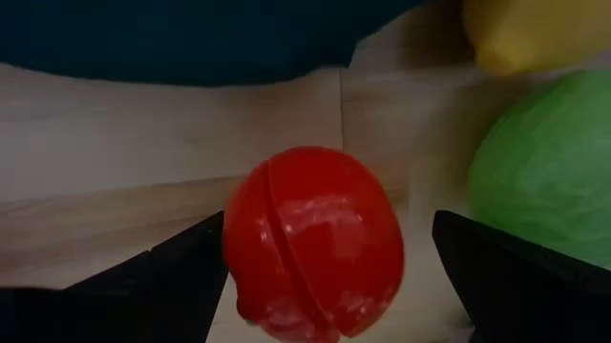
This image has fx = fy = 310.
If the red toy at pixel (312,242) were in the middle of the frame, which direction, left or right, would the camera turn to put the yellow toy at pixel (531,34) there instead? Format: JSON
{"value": "right"}
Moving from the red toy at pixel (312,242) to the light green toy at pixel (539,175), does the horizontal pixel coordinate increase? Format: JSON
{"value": "yes"}
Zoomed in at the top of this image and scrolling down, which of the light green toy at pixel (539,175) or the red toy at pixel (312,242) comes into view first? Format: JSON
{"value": "the light green toy"}
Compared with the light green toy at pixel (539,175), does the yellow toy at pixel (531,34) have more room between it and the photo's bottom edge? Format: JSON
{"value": "yes"}
